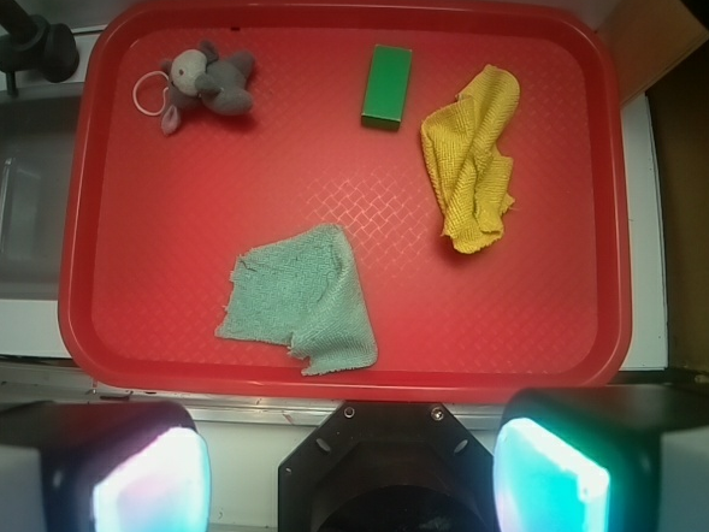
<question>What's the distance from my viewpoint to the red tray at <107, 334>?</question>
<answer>28.6 cm.</answer>
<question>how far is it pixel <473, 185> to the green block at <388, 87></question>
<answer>10.1 cm.</answer>
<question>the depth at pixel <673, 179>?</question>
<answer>30.0 cm.</answer>
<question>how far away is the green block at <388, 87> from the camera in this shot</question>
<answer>30.2 cm.</answer>
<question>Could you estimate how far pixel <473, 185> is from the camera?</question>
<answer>27.7 cm.</answer>
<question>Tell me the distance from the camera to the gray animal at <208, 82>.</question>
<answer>26.4 cm.</answer>
